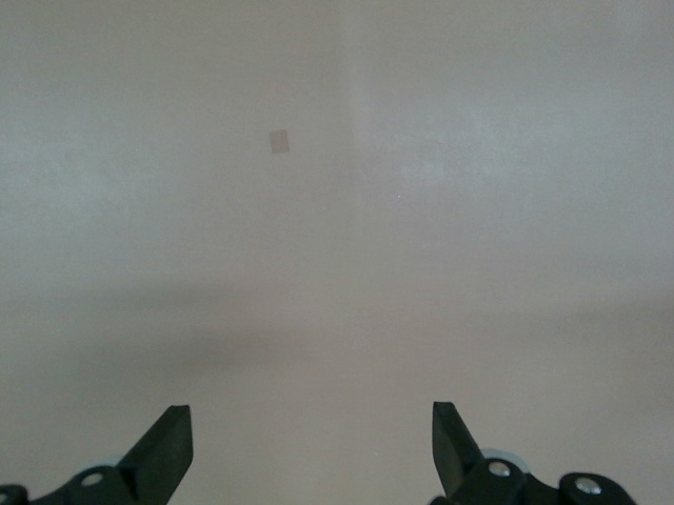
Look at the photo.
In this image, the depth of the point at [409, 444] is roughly 60 cm.
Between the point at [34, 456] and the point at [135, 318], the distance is 25 cm.
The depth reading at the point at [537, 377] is 60 cm.
